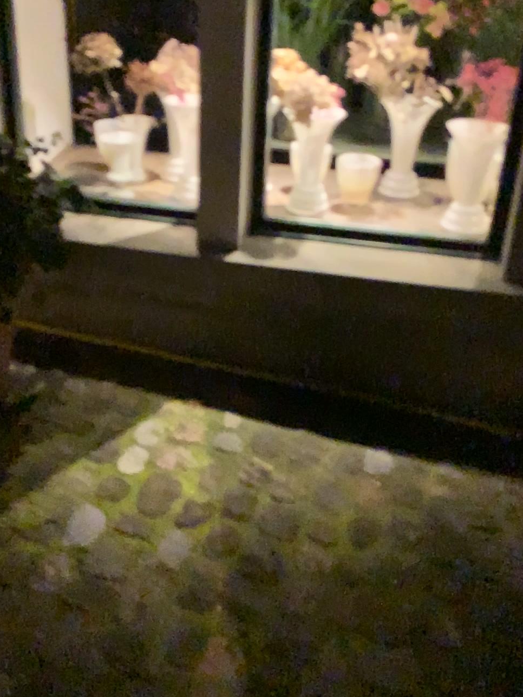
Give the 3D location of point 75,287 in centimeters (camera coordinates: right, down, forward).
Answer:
(-54, -18, 245)

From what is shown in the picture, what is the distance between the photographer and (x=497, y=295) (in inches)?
85.7

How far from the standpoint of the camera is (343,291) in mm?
2257

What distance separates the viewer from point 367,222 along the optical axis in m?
2.47

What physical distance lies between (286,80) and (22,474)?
48.7 inches

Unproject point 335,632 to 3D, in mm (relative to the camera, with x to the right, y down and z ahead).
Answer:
(145, 559, 1698)

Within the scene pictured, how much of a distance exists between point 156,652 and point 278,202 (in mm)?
1276

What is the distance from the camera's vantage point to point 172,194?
288 cm

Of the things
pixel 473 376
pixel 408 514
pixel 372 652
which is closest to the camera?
pixel 372 652

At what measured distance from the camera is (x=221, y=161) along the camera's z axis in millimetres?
2235

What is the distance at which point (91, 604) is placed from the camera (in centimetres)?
169

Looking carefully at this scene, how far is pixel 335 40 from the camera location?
9.92 ft

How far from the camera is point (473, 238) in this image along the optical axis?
2.39 meters

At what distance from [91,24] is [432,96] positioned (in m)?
1.18

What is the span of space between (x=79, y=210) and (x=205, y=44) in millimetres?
529

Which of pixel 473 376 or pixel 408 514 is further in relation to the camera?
pixel 473 376

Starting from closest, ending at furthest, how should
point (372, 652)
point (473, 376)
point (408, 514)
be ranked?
point (372, 652) < point (408, 514) < point (473, 376)

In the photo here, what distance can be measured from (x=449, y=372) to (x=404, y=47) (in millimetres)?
1052

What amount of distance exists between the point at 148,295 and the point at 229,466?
0.59 meters

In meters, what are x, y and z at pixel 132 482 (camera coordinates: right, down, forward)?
(-0.30, 0.31, 2.00)

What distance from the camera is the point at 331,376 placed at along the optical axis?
2408 millimetres

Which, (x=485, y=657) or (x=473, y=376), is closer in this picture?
(x=485, y=657)
